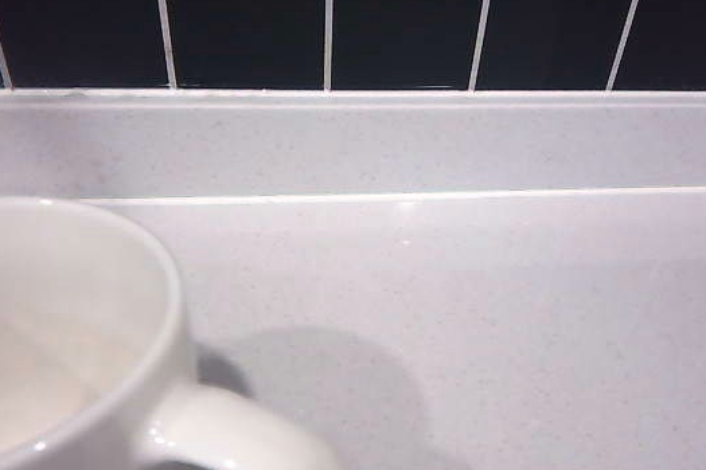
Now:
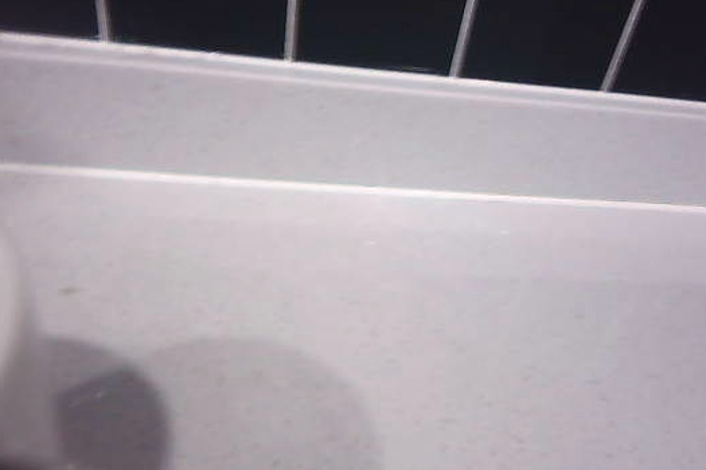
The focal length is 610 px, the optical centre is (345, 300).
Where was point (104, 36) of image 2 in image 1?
[173, 85]
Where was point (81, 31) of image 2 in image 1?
[154, 82]
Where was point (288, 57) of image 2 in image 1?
[327, 87]
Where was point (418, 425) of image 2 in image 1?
[459, 387]
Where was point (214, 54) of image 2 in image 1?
[264, 91]
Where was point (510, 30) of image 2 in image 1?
[518, 45]
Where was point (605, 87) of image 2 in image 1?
[610, 87]
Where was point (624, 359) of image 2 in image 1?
[638, 324]
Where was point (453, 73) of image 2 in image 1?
[471, 87]
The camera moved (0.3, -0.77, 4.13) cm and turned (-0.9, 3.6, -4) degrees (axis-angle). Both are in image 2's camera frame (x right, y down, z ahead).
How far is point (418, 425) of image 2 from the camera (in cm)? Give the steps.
Same point in image 1: (459, 387)
Lens distortion: small
With the camera's turn undone = (459, 387) rotated by (0.9, -3.6, 4) degrees = (414, 383)
Disparity in y = 383 − 425 = -42 px
Pixels from centre = 383 − 300 = 83 px
Depth = (focal length × move down − pixels from centre × move ahead) / disparity = (610 × (-0.77) − 83 × 4.13) / (-42) = (-469.7 − 342.79) / (-42) = -812.49 / (-42) = 19.3 cm
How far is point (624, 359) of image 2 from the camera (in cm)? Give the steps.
Same point in image 1: (638, 324)
Lens distortion: small
With the camera's turn undone = (638, 324) rotated by (0.9, -3.6, 4) degrees = (590, 332)
Disparity in x = 590 − 624 = -34 px
Pixels from centre = 590 − 345 = 245 px
Depth = (focal length × move right − pixels from centre × move ahead) / disparity = (610 × 0.3 − 245 × 4.13) / (-34) = (183 − 1011.85) / (-34) = -828.85 / (-34) = 24.4 cm
